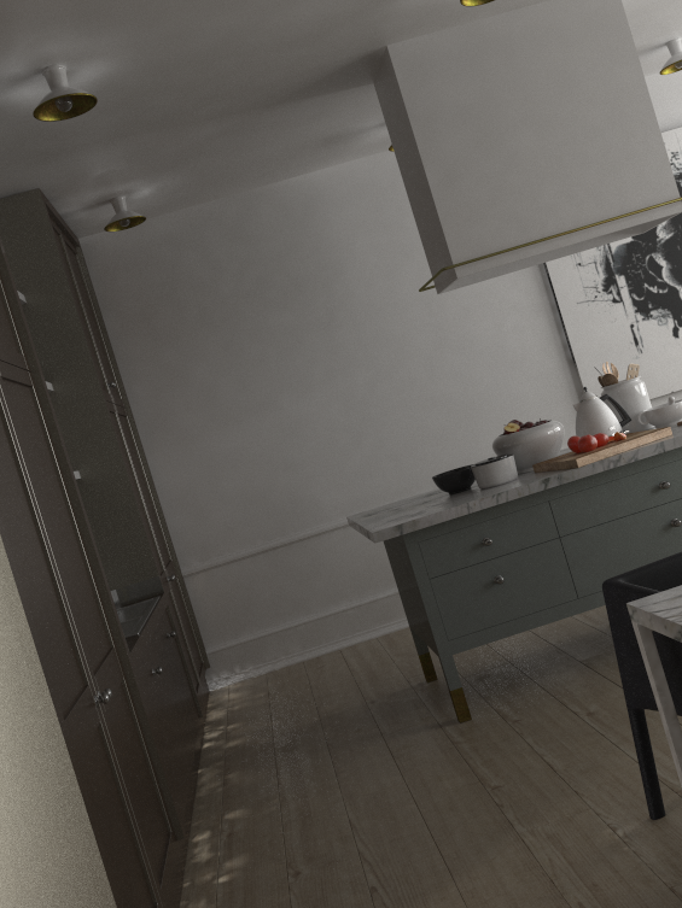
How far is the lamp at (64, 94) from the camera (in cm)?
323.2
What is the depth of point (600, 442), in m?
3.73
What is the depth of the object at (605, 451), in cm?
378.6
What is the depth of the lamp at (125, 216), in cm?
487.5
